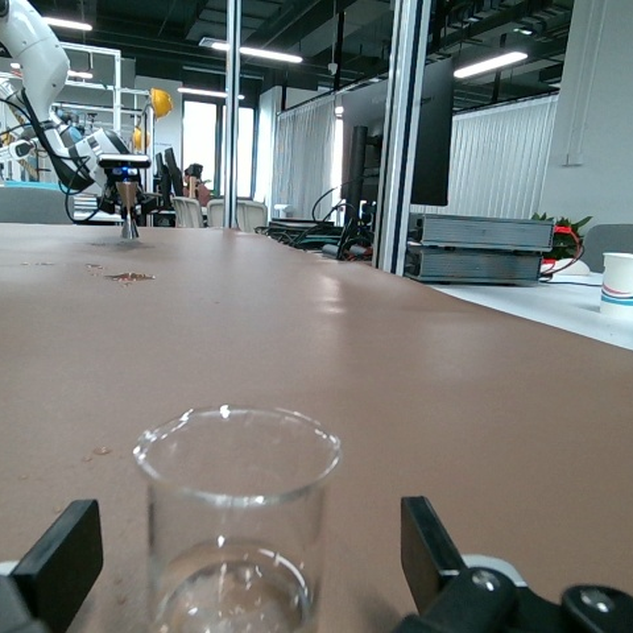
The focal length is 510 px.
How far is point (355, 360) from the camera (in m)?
0.403
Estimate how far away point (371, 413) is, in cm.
30.5
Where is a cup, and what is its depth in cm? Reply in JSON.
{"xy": [238, 521], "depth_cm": 19.6}
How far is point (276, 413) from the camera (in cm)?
29.7
